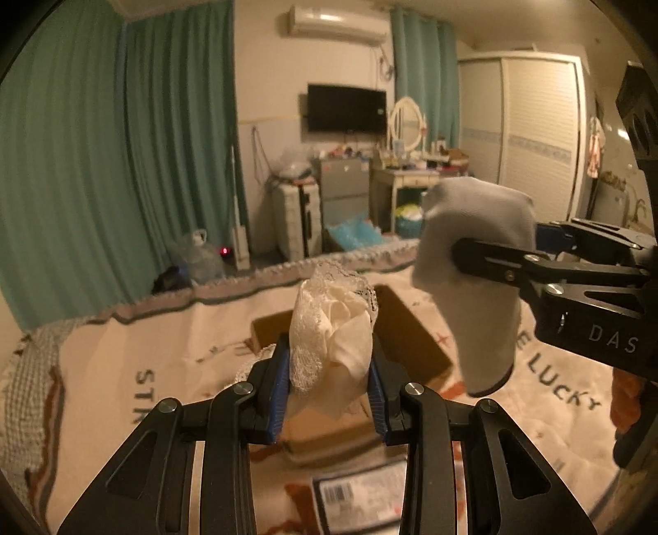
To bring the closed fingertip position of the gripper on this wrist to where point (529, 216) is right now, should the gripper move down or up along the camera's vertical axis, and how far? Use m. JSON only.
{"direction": "up", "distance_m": 0.067}

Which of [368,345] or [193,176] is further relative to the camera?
[193,176]

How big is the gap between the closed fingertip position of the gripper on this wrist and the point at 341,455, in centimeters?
24.3

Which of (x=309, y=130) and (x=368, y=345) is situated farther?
(x=309, y=130)

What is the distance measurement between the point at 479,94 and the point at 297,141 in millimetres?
1942

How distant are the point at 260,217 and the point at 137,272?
109.5 centimetres

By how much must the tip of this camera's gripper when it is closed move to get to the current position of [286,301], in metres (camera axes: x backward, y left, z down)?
(-0.386, 0.082, 0.014)

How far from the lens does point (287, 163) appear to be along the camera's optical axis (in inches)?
68.15

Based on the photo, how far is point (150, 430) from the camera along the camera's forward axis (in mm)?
50

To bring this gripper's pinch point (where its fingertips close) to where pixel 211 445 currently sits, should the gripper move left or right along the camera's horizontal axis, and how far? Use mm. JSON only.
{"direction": "left", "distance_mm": 30}

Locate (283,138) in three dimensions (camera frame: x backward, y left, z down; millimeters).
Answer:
(-1781, 345, -1092)

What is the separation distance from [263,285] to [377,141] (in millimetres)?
2011

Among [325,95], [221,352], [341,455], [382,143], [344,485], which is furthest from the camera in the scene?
[382,143]

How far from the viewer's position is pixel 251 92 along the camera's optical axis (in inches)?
59.97

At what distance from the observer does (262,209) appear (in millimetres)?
2011

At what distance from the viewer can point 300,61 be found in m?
1.48

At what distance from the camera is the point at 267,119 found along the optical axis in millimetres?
1671

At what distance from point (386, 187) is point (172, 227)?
1822 mm

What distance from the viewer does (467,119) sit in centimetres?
201.3

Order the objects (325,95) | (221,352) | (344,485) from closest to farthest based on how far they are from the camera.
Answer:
(344,485)
(221,352)
(325,95)

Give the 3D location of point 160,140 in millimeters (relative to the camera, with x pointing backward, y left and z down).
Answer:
(-1444, 1289, -1052)

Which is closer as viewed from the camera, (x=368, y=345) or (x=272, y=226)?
(x=368, y=345)

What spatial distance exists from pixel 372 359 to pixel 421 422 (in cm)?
4.0

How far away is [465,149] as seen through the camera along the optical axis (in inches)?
86.32

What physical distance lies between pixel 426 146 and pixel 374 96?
73.3 cm

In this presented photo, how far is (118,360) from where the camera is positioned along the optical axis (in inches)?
14.05

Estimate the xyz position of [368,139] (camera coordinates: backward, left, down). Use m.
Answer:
(-1.991, -0.366, -1.210)
